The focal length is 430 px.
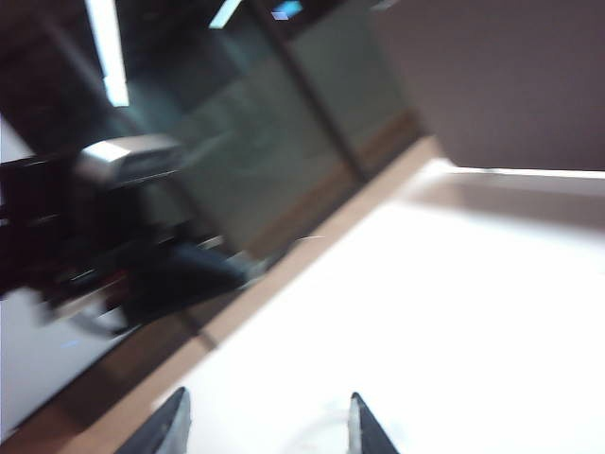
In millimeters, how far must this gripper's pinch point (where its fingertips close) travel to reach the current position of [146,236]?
251

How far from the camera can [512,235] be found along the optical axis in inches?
23.60

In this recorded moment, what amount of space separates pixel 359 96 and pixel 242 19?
890mm

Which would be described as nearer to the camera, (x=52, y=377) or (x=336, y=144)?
(x=52, y=377)

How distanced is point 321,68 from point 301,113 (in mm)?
315

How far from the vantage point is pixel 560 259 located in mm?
515

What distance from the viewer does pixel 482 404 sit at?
1.393 feet

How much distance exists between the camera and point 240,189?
2758 millimetres

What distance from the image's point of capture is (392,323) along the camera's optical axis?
1.973 feet

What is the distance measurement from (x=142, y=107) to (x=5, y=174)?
7.742ft

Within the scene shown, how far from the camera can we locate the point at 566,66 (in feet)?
1.57

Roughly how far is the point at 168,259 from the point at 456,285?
41.4 centimetres

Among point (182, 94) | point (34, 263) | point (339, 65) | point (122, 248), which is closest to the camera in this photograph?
point (122, 248)

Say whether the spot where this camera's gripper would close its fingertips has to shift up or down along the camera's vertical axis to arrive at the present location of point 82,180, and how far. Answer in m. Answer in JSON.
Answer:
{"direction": "up", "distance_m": 0.069}

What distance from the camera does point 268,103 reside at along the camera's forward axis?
107.18 inches

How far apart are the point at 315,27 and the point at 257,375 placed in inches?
99.21

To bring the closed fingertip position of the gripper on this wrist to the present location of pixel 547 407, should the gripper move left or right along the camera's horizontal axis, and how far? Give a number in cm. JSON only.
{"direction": "right", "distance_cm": 22.3}

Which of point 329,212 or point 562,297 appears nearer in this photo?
point 562,297

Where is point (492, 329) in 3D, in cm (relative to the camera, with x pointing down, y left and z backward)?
(11.8, -21.0, -49.0)

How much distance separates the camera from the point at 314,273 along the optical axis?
86.2 centimetres

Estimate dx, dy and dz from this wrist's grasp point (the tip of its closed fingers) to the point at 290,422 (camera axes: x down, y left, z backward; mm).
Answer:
(219, 14, -467)

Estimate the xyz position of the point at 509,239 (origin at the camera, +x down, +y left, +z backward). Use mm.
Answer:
(20, -279, -599)

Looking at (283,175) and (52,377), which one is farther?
(283,175)

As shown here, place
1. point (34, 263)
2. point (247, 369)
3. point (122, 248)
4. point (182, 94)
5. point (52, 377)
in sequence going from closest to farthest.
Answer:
point (122, 248), point (34, 263), point (247, 369), point (52, 377), point (182, 94)

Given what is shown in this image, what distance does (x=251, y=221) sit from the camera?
281.6cm

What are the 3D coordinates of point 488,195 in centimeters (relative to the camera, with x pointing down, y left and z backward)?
(-5.0, -30.0, -71.7)

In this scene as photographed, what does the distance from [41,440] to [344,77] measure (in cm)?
270.7
